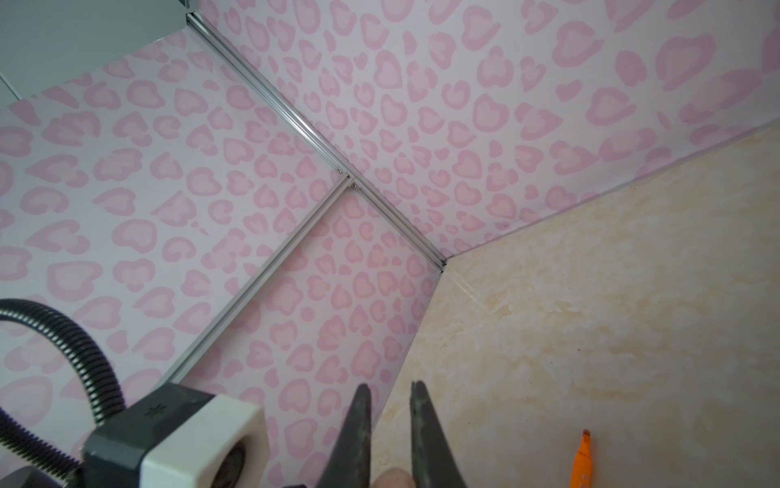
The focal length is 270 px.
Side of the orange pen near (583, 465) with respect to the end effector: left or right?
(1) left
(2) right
2
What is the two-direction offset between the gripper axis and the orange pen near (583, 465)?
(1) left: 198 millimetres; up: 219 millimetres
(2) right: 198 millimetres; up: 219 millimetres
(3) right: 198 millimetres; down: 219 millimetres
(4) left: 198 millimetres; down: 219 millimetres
3
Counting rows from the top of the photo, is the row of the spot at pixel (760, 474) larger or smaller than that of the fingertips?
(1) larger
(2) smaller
1
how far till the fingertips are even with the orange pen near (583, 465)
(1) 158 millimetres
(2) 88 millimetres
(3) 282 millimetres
2
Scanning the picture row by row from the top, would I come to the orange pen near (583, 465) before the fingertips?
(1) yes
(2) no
2
